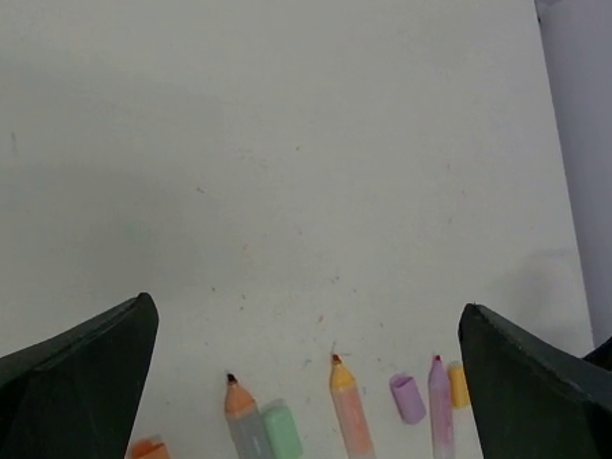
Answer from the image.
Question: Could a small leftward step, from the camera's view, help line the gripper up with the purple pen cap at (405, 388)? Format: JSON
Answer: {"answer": "no"}

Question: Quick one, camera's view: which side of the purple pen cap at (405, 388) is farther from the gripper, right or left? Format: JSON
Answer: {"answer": "right"}

